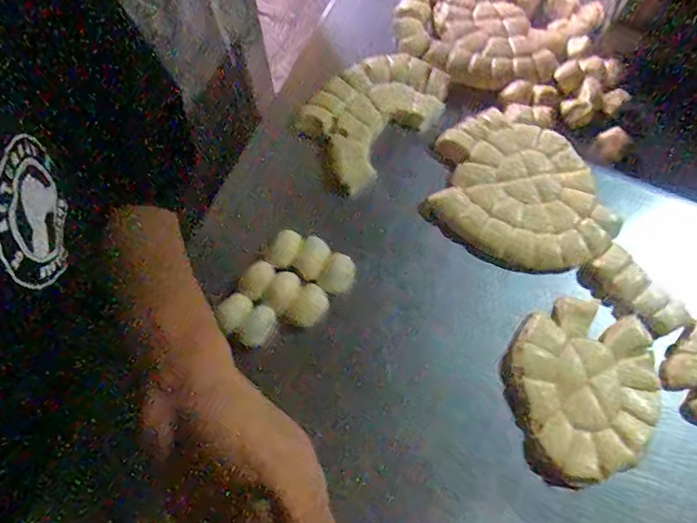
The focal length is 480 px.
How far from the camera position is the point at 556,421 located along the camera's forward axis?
48.8 cm

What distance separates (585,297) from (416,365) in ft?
0.67

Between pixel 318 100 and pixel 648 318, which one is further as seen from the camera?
pixel 318 100

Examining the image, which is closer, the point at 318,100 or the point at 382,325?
the point at 382,325

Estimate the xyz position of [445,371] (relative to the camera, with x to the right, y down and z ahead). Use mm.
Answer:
(103, 117, 512)

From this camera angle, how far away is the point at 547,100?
24.42 inches

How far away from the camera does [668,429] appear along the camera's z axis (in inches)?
19.57

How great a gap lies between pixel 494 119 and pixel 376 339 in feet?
1.01

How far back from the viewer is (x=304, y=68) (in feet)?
2.04

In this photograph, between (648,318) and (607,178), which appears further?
(607,178)

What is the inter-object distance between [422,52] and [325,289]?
356mm

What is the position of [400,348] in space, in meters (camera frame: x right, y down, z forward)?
(0.056, 0.095, 0.523)

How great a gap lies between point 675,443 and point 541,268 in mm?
219

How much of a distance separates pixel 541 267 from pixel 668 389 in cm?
17.9

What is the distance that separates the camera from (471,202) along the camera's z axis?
0.57 meters

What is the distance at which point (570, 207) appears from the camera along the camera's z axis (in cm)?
56.0

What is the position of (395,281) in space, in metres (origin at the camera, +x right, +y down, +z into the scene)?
(0.053, 0.023, 0.542)

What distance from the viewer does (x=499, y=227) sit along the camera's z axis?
1.828 feet

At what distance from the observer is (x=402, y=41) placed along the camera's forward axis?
656 mm

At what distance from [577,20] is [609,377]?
19.35 inches

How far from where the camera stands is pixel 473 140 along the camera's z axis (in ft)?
1.92
